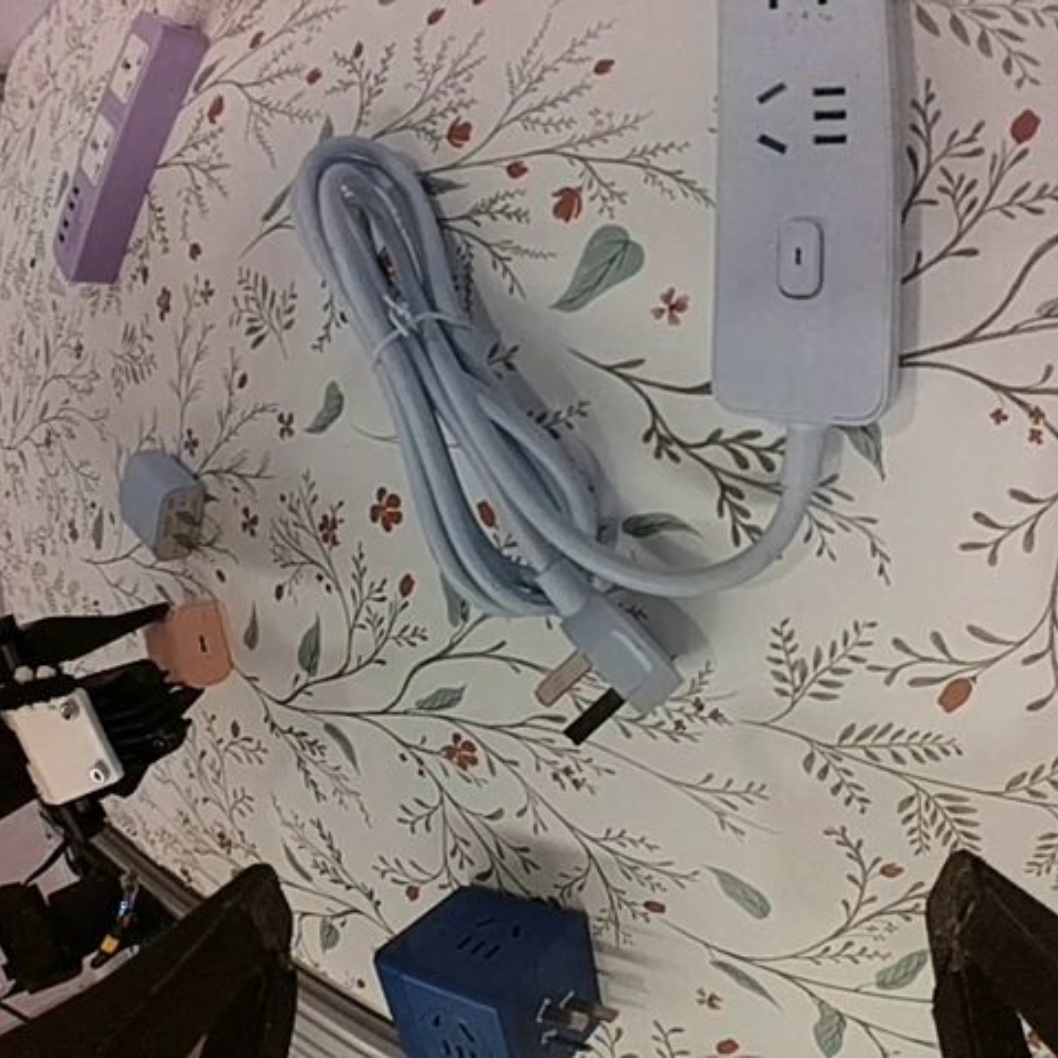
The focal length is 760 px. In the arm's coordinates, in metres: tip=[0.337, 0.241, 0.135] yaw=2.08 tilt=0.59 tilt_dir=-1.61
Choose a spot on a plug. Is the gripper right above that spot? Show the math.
Plug: pixel (638, 673)
Spot straight below the gripper: (830, 654)
Error right in the image ≈ -0.044 m
Error up in the image ≈ -0.001 m
Image right, in the arm's axes = (cos(yaw), sin(yaw)) = (cos(2.08), sin(2.08)) = (-0.487, 0.873)
Image up, in the arm's axes = (-sin(yaw), cos(yaw)) = (-0.873, -0.487)
Move = error right * image right + error up * image up = -0.044 * (-0.487, 0.873) + (-0.001) * (-0.873, -0.487) = (0.022, -0.038) m
Goal = tip + move = (0.337, 0.241) + (0.022, -0.038) = (0.359, 0.203) m
Length of the move = sqrt(0.022^2 + (-0.038)^2) = 0.044 m
Lined up (within 0.02 m)? 0.044 >= 0.02, so no
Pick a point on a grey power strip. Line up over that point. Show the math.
Grey power strip: pixel (810, 219)
Spot straight below the gripper: (830, 654)
Error right in the image ≈ 0.002 m
Error up in the image ≈ 0.112 m
Image right, in the arm's axes = (cos(yaw), sin(yaw)) = (cos(2.08), sin(2.08)) = (-0.487, 0.873)
Image up, in the arm's axes = (-sin(yaw), cos(yaw)) = (-0.873, -0.487)
Move = error right * image right + error up * image up = 0.002 * (-0.487, 0.873) + 0.112 * (-0.873, -0.487) = (-0.099, -0.053) m
Goal = tip + move = (0.337, 0.241) + (-0.099, -0.053) = (0.238, 0.188) m
Length of the move = sqrt((-0.099)^2 + (-0.053)^2) = 0.112 m
Lined up to begin with (within 0.02 m)? 0.112 >= 0.02, so no
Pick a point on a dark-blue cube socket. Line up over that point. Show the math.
Dark-blue cube socket: pixel (477, 964)
Spot straight below the gripper: (830, 654)
Error right in the image ≈ -0.100 m
Error up in the image ≈ -0.116 m
Image right, in the arm's axes = (cos(yaw), sin(yaw)) = (cos(2.08), sin(2.08)) = (-0.487, 0.873)
Image up, in the arm's axes = (-sin(yaw), cos(yaw)) = (-0.873, -0.487)
Move = error right * image right + error up * image up = -0.100 * (-0.487, 0.873) + (-0.116) * (-0.873, -0.487) = (0.150, -0.031) m
Goal = tip + move = (0.337, 0.241) + (0.150, -0.031) = (0.487, 0.210) m
Length of the move = sqrt(0.150^2 + (-0.031)^2) = 0.153 m
Lined up to begin with (within 0.02 m)? 0.153 >= 0.02, so no
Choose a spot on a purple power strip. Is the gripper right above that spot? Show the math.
Purple power strip: pixel (164, 54)
Spot straight below the gripper: (830, 654)
Error right in the image ≈ -0.306 m
Error up in the image ≈ 0.270 m
Image right, in the arm's axes = (cos(yaw), sin(yaw)) = (cos(2.08), sin(2.08)) = (-0.487, 0.873)
Image up, in the arm's axes = (-sin(yaw), cos(yaw)) = (-0.873, -0.487)
Move = error right * image right + error up * image up = -0.306 * (-0.487, 0.873) + 0.270 * (-0.873, -0.487) = (-0.087, -0.399) m
Goal = tip + move = (0.337, 0.241) + (-0.087, -0.399) = (0.250, -0.158) m
Length of the move = sqrt((-0.087)^2 + (-0.399)^2) = 0.408 m
Lined up (within 0.02 m)? 0.408 >= 0.02, so no
